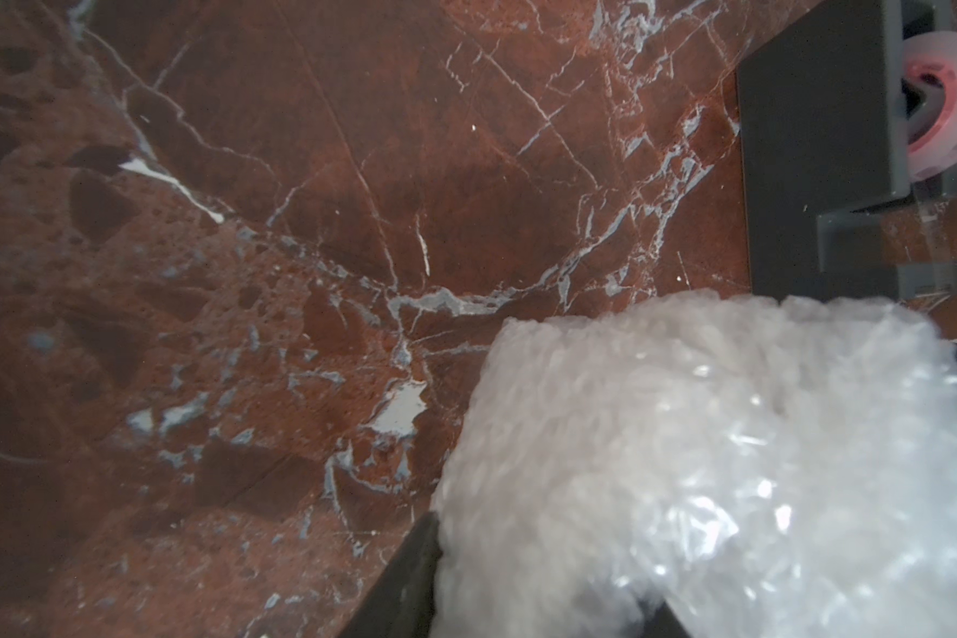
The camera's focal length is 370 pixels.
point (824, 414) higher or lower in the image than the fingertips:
higher
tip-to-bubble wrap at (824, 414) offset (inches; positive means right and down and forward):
[2.1, -1.9, -0.5]
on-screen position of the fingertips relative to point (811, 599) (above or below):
above
